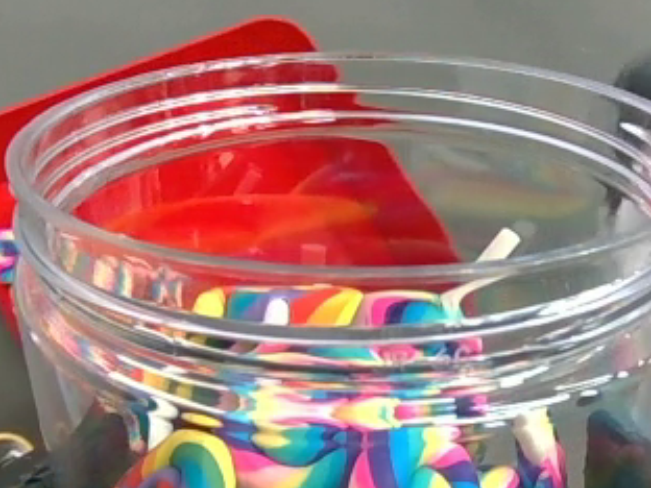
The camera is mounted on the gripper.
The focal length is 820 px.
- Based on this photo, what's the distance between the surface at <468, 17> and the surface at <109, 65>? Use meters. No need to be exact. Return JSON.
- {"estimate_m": 0.22}
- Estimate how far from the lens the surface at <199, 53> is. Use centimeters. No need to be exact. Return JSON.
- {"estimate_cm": 40}
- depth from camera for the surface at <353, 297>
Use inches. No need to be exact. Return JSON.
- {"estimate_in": 3}
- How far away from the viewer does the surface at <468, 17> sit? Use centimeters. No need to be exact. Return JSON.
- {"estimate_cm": 51}
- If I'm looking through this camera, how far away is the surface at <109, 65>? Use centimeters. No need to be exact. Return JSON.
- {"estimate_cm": 45}
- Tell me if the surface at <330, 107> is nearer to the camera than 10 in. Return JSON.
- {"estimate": true}
